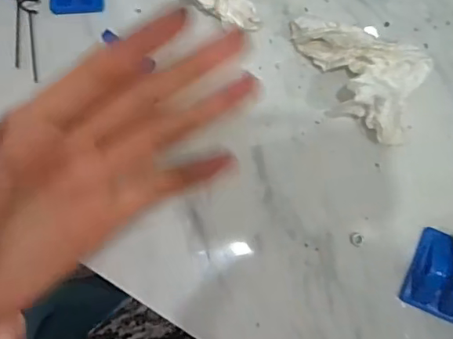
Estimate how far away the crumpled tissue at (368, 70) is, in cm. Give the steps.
Edges: (289, 25), (423, 81)
True size ≈ 8.3 cm
Size in the image = sqrt((423 - 289)^2 + (81 - 25)^2) = 145 px
Focal length ≈ 530 px
Distance from the camera = focal length * true size / size in the image = 530 * 8.3 / 145 = 30.3 cm
